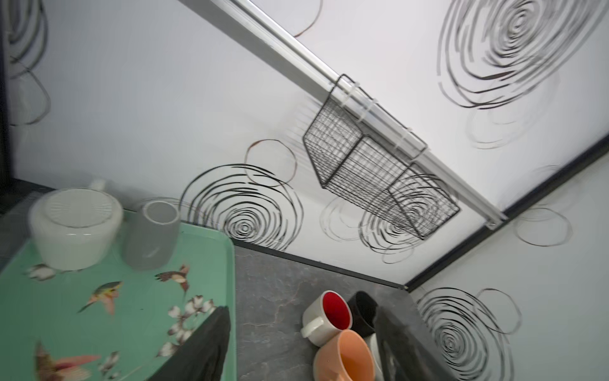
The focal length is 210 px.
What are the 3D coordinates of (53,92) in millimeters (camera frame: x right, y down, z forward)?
(-403, -154, 343)

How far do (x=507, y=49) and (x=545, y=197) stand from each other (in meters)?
0.535

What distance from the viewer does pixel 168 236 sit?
14.37 inches

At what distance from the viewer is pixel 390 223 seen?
676 millimetres

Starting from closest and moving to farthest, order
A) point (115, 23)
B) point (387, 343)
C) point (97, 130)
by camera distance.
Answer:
1. point (387, 343)
2. point (115, 23)
3. point (97, 130)

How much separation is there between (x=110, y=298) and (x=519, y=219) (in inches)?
43.14

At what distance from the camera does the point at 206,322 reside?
0.080 metres

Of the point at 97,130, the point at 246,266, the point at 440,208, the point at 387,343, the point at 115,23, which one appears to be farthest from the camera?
the point at 440,208

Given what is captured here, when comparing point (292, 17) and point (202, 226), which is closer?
point (292, 17)

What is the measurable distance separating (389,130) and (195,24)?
378 millimetres

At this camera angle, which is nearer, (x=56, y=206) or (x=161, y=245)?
(x=56, y=206)

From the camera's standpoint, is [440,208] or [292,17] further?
[440,208]

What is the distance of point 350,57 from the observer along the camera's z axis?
383 mm

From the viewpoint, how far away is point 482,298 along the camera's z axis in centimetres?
72.6

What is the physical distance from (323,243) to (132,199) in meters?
0.503

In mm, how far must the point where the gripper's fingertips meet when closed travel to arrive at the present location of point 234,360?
361

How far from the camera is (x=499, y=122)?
512 millimetres

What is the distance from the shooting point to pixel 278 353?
41.2cm

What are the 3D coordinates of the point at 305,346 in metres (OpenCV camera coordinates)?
(0.006, 0.303, 0.453)

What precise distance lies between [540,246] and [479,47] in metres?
0.623

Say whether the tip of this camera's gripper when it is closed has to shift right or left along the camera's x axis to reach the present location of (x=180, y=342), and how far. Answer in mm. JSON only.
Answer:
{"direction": "left", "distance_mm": 192}

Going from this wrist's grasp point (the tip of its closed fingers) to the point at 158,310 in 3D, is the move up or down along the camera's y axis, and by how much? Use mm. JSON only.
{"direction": "down", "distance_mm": 127}

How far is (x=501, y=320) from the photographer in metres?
0.672

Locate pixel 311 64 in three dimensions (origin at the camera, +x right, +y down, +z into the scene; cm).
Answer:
(1.5, -19.5, 34.4)

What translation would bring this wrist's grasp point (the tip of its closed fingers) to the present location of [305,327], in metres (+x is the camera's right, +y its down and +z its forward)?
(0.008, 0.205, 0.343)

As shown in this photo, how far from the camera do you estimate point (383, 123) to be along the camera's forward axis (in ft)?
1.394

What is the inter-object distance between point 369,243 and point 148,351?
0.610 meters
